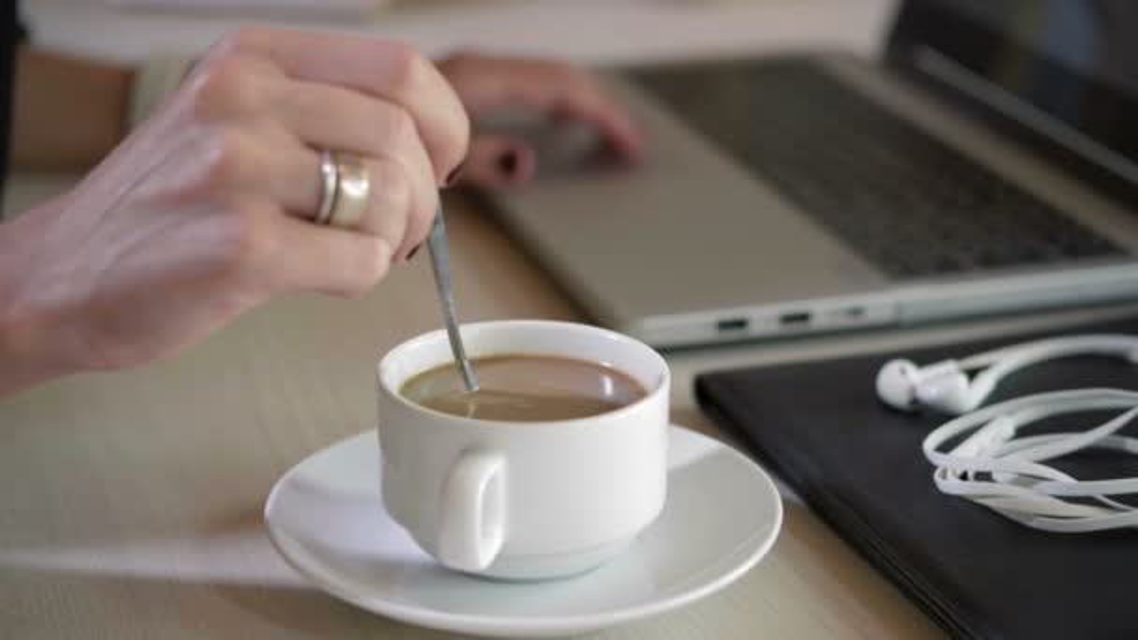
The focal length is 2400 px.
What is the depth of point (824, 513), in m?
0.733
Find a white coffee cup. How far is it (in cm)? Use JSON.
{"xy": [525, 463], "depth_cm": 65.3}
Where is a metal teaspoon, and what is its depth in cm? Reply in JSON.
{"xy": [448, 296], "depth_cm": 70.6}
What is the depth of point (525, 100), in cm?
109.5
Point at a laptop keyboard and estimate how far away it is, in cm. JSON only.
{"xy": [869, 173], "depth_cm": 103.2}
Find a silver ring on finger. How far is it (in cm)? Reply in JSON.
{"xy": [350, 191], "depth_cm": 64.7}
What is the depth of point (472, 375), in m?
0.711
